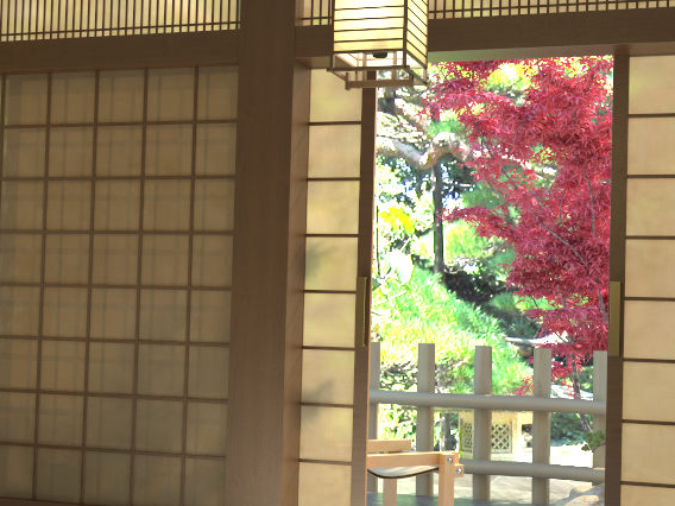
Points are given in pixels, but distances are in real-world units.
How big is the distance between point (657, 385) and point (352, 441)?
4.36 ft

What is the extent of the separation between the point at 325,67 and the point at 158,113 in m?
0.80

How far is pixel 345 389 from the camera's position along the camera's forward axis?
4.63 meters

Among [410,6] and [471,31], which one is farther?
[471,31]

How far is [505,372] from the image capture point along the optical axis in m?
10.4

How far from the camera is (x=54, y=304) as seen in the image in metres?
5.03

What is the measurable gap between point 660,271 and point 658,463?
78cm

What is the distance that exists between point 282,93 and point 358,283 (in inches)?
34.7

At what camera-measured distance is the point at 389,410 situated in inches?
414

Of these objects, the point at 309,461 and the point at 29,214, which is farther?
the point at 29,214

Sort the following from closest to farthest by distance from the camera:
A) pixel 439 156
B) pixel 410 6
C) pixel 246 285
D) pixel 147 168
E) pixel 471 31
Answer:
pixel 410 6, pixel 471 31, pixel 246 285, pixel 147 168, pixel 439 156

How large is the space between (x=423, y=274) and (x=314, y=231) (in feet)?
19.5

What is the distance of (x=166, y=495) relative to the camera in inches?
188

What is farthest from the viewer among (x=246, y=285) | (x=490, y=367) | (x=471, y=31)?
(x=490, y=367)

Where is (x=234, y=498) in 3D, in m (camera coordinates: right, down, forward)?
(-0.44, 1.06, 4.56)

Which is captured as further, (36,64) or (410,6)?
(36,64)

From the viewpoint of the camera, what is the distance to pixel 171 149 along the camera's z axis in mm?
4865

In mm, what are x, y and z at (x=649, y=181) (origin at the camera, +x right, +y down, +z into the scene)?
(1271, -294, 4221)

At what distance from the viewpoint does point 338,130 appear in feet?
15.4

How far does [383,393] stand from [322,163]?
2799mm

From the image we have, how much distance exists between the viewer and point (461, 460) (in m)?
6.95

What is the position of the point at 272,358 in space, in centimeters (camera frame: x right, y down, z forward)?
(-27, 45, 453)

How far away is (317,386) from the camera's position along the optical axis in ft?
15.3
